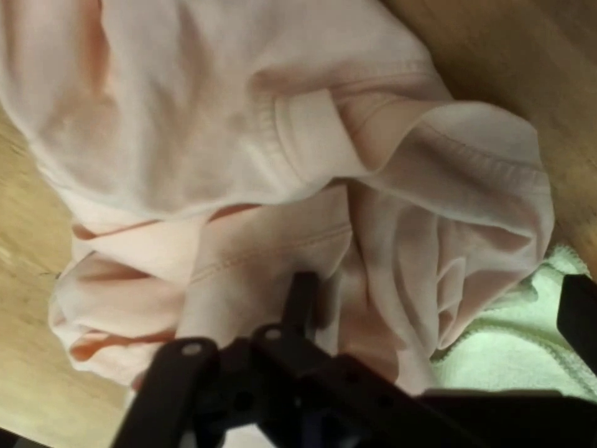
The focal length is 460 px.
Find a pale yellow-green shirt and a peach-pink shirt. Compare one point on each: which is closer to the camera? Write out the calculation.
Pale yellow-green shirt: pixel (512, 356), depth ≈ 19.9 cm
Peach-pink shirt: pixel (251, 186), depth ≈ 12.8 cm
Depths: 12.8 < 19.9
Closer to the camera: peach-pink shirt
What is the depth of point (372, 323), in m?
0.161
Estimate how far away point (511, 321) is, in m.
0.197
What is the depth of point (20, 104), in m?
0.118
